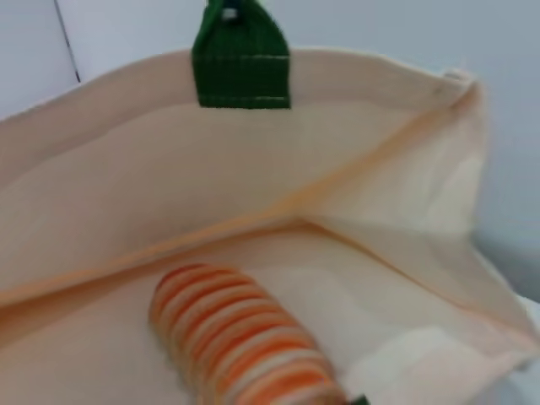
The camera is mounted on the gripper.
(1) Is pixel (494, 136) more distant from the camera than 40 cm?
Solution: no
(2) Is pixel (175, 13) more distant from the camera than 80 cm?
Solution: no
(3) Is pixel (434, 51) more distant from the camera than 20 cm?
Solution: yes
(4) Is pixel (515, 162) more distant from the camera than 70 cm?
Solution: no
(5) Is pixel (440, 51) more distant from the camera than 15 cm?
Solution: yes
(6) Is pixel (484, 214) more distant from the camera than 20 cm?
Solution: yes
